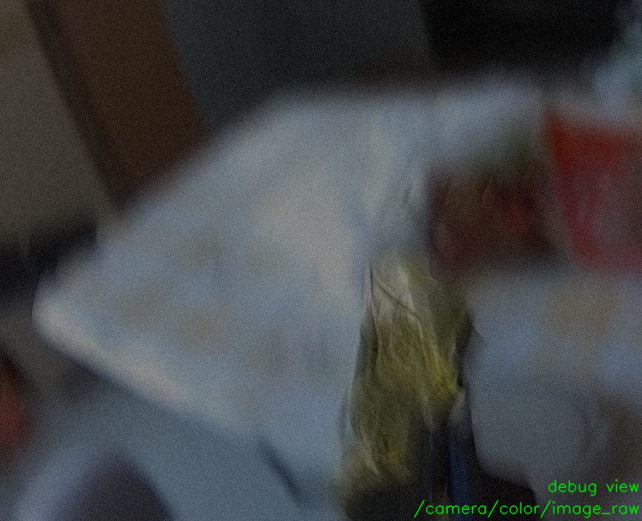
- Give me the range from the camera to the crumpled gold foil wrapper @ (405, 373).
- Roughly 14.7 centimetres.
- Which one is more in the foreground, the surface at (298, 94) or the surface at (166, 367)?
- The surface at (166, 367).
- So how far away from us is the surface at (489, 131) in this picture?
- Roughly 39.8 centimetres.
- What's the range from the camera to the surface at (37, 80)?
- Roughly 118.5 centimetres.
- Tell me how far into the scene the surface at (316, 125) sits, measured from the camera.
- Roughly 83.6 centimetres.
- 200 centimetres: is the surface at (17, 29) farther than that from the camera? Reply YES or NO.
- NO.
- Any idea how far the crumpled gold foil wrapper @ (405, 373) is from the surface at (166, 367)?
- Roughly 37.0 centimetres.
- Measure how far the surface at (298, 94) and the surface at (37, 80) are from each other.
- Roughly 110.8 centimetres.
